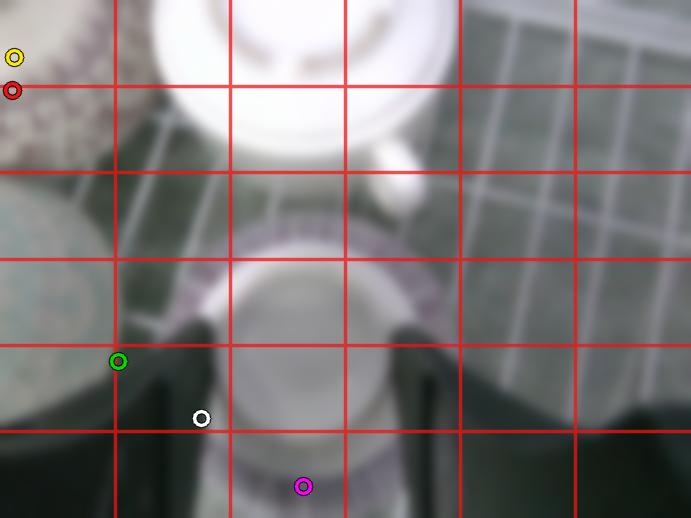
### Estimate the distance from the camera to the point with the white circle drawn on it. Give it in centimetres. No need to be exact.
13 centimeters

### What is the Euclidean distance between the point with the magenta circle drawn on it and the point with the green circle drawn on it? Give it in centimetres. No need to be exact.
13 centimeters

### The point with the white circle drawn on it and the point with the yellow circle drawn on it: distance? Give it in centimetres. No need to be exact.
15 centimeters

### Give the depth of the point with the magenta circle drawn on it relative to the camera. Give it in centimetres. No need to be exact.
15 centimeters

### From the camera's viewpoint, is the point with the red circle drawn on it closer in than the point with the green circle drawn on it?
yes

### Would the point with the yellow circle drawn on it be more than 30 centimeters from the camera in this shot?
no

